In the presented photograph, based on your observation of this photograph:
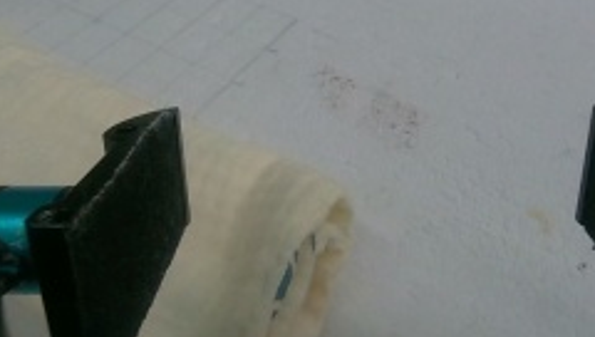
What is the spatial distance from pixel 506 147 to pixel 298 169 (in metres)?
0.082

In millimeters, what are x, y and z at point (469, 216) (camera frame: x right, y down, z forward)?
(56, 15, 173)

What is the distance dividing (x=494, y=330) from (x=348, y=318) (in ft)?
0.134

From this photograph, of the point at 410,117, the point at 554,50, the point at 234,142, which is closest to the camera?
the point at 234,142

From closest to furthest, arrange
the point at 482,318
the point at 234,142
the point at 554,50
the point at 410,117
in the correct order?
the point at 482,318 < the point at 234,142 < the point at 410,117 < the point at 554,50

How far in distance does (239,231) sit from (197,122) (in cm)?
6.6

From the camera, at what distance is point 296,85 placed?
0.214 meters

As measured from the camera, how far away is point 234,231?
0.497 ft

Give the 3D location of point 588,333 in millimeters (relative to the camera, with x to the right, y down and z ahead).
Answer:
(81, 46, 150)

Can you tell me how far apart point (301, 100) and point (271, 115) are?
0.045 ft

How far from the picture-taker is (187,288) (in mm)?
142

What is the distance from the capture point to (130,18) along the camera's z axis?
0.243 m

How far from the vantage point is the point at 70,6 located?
9.87 inches

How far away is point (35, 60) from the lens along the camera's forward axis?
202 mm

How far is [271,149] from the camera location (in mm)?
194

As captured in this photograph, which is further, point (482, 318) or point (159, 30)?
point (159, 30)

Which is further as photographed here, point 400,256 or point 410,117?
point 410,117

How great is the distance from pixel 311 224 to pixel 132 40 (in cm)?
13.9

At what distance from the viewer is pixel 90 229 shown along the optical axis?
7.2 centimetres

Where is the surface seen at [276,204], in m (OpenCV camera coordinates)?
(-0.006, 0.010, 0.149)

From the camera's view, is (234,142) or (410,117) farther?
(410,117)

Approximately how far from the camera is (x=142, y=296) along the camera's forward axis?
0.290 ft

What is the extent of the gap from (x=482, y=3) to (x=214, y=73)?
13.0 cm
